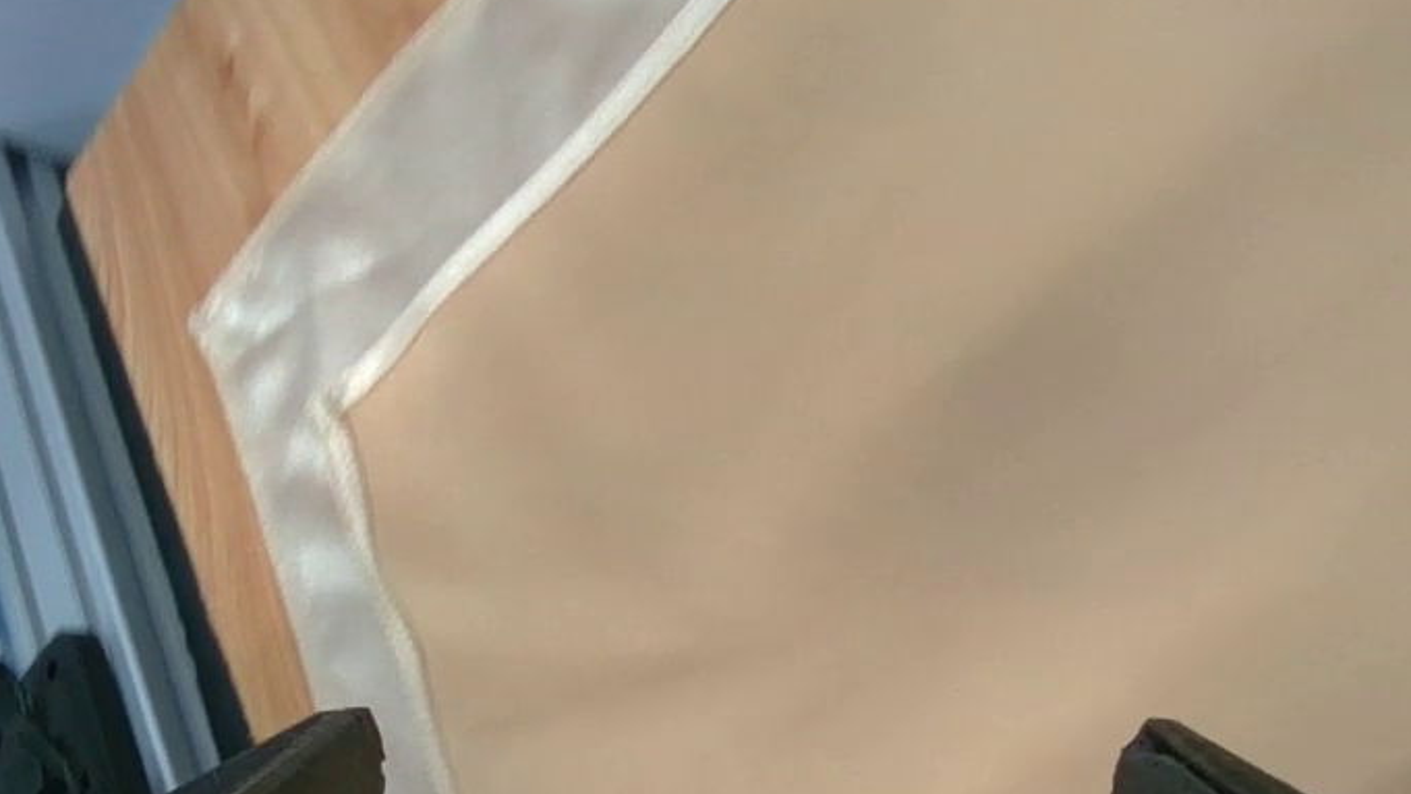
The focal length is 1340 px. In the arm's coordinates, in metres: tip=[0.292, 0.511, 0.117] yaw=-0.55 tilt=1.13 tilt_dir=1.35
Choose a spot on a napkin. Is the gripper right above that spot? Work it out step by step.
Napkin: at (1053, 382)
Going straight down, the gripper lands at: (1069, 760)
Offset right in the picture ≈ 0.001 m
Offset up in the picture ≈ 0.066 m
Picture right, in the arm's axes = (cos(yaw), sin(yaw)) = (cos(-0.55), sin(-0.55)) = (0.853, -0.523)
Picture up, in the arm's axes = (-sin(yaw), cos(yaw)) = (0.523, 0.853)
Move = offset right × picture right + offset up × picture up = 0.001 × (0.853, -0.523) + 0.066 × (0.523, 0.853) = (0.035, 0.056) m
Goal = tip + move = (0.292, 0.511) + (0.035, 0.056) = (0.327, 0.567) m
Distance to move = √(0.035² + 0.056²) = 0.066 m
Lined up (within 0.02 m)? 0.066 ≥ 0.02, so no
